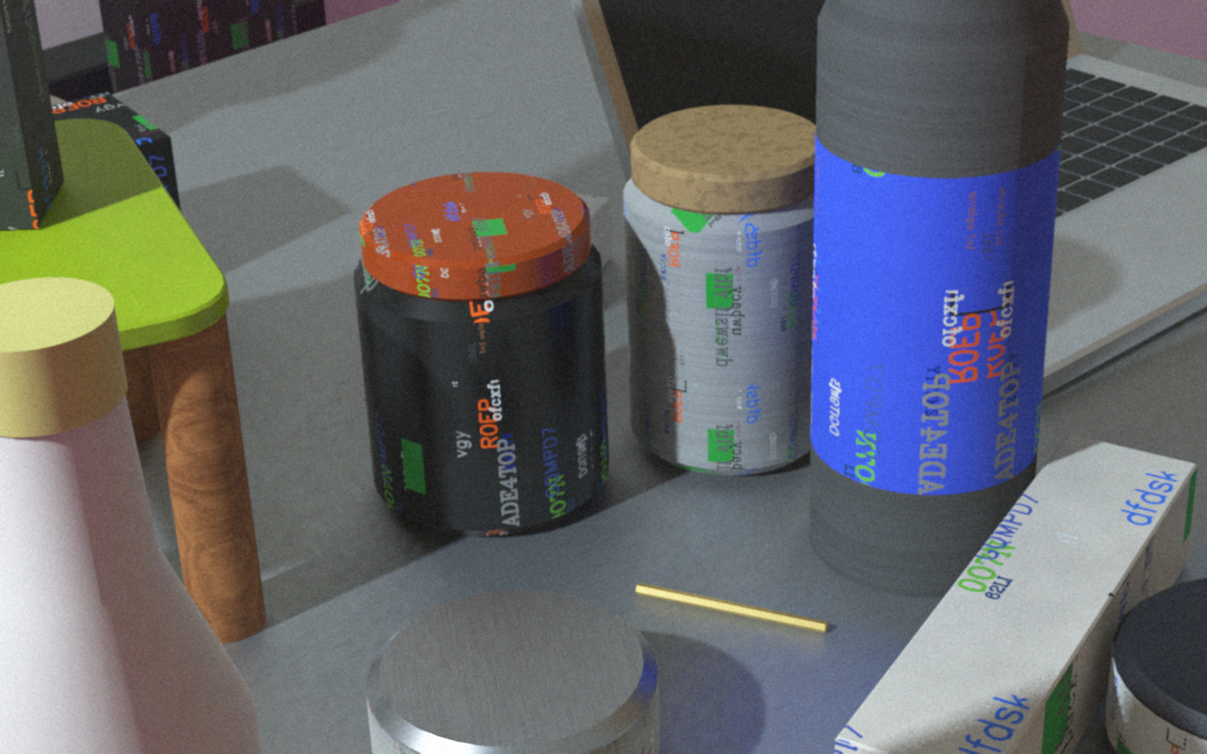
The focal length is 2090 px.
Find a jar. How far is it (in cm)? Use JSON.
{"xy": [721, 287], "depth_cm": 72.2}
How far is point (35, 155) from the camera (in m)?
0.68
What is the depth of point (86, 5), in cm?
297.1
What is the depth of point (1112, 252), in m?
0.89
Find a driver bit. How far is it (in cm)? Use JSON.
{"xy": [732, 607], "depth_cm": 68.5}
